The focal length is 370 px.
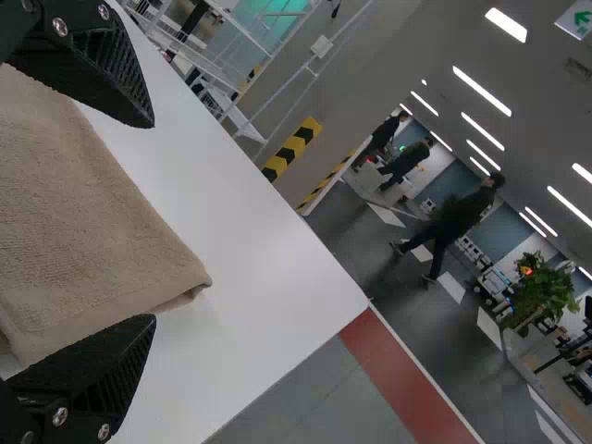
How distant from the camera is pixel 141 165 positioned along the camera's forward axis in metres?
0.426

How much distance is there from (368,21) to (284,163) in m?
1.033

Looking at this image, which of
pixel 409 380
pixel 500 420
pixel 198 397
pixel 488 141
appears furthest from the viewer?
pixel 488 141

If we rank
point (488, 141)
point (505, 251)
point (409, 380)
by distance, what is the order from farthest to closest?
1. point (505, 251)
2. point (488, 141)
3. point (409, 380)

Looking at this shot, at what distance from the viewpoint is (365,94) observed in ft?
8.196

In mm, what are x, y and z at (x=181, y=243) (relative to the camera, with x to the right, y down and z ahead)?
(-103, 21, 315)

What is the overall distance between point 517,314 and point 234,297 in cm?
867.2

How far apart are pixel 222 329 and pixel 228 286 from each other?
0.061 metres

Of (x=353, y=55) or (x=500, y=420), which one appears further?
(x=500, y=420)

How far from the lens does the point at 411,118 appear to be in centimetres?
681.0

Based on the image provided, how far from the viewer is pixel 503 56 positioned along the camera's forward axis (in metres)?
4.350

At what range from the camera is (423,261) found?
6548 mm

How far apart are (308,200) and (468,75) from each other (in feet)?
12.931

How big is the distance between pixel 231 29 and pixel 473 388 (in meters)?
3.811

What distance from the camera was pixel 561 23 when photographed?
2574mm

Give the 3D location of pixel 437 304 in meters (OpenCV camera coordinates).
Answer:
(1.848, 1.151, 4.908)

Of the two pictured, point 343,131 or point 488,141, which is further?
point 488,141

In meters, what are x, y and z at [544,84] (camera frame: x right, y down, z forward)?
(2.805, -1.559, 4.147)

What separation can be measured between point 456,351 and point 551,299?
474.0cm

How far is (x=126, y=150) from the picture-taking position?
0.423m

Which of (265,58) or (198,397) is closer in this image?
(198,397)

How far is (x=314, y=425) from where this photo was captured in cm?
155.3

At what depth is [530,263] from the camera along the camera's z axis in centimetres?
786.8
